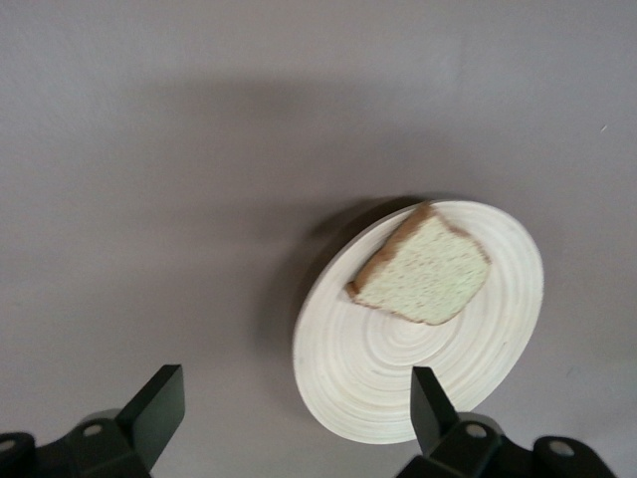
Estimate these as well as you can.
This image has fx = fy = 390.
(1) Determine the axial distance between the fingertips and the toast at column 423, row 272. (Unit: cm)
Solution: 22.1 centimeters.
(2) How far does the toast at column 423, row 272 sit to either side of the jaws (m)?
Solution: Right 0.111 meters.
